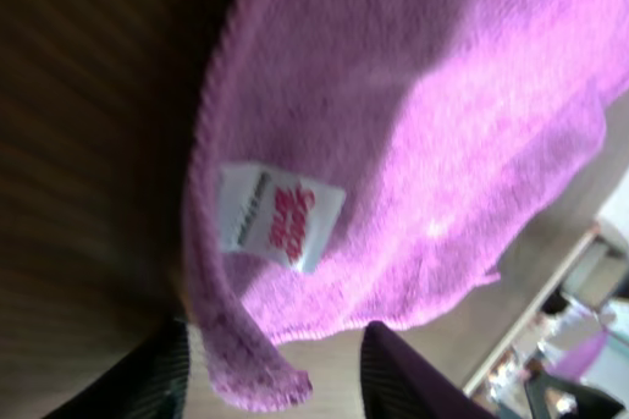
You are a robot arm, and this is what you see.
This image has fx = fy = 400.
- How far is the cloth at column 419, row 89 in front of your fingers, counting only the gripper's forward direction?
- The cloth at column 419, row 89: 3 cm.
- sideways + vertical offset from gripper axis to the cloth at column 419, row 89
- Go 4 cm to the right and 5 cm up.
